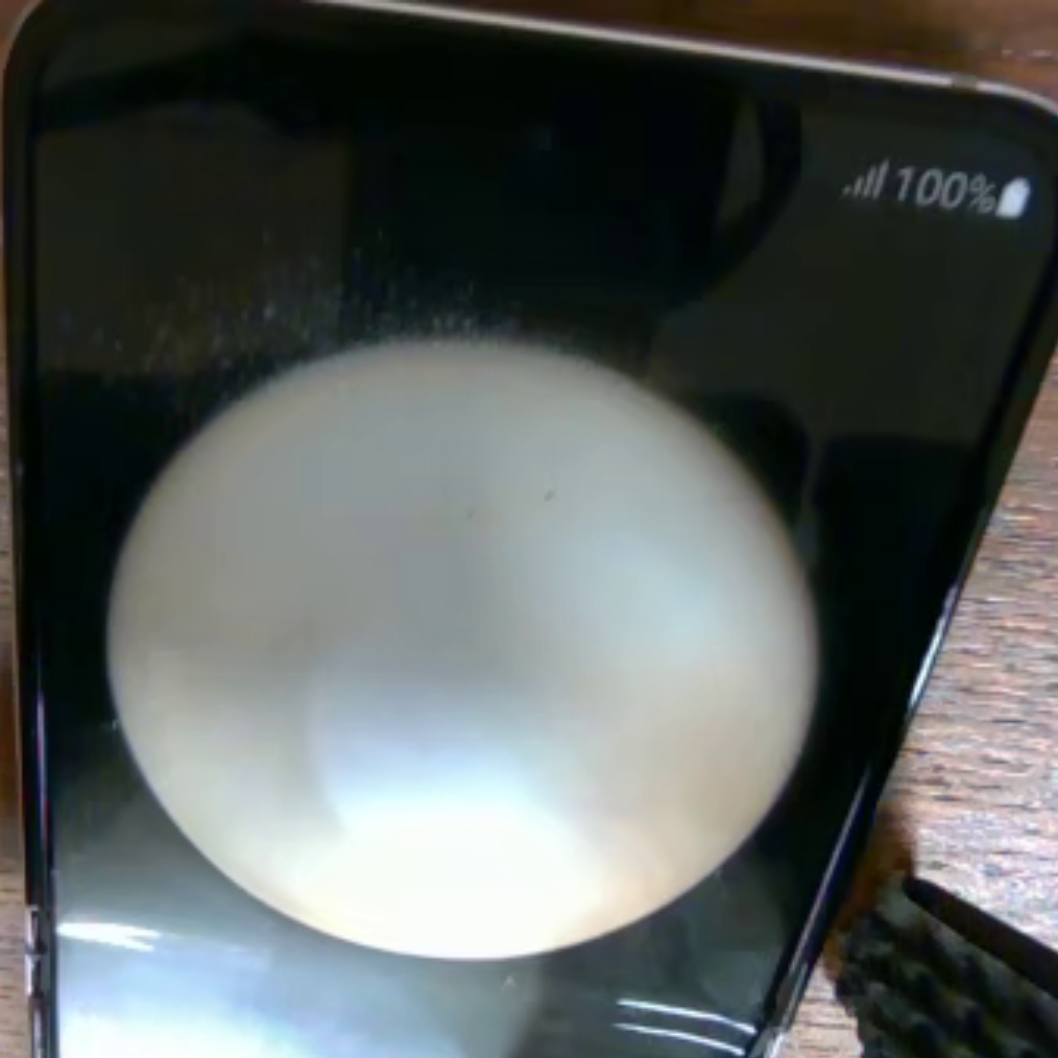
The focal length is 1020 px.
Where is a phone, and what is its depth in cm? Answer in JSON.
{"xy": [320, 176], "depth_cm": 6.9}
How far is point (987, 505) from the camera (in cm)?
7.8
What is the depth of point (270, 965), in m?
0.096
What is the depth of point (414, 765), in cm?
7.7
